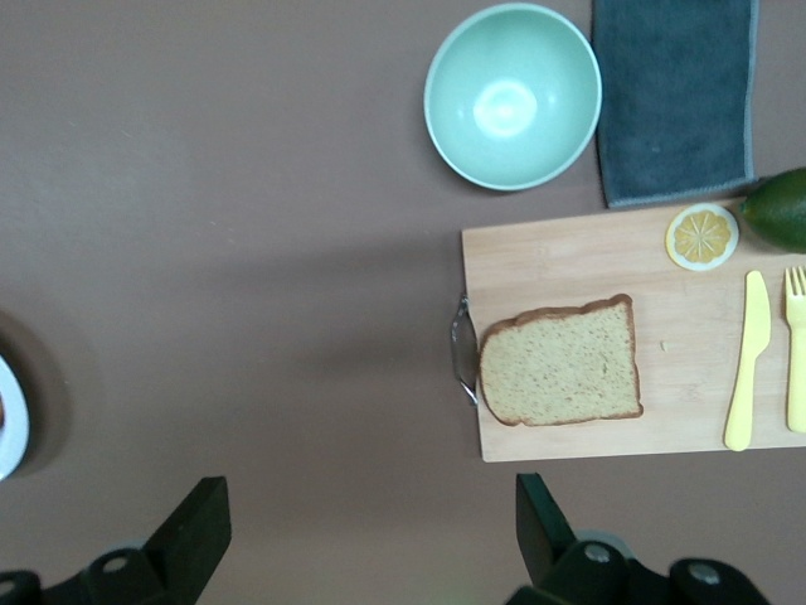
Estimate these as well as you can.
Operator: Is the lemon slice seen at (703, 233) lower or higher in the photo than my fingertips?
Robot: Higher
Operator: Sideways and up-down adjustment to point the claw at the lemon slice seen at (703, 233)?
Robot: 26.9 centimeters to the right; 9.1 centimeters up
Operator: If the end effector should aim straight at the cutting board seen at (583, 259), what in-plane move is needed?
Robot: 17.3 centimeters to the right; 6.8 centimeters up
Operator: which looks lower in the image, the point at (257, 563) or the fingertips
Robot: The point at (257, 563)
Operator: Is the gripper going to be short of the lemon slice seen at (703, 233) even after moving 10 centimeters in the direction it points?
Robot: Yep
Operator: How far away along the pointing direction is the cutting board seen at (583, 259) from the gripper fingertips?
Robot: 28.0 centimeters
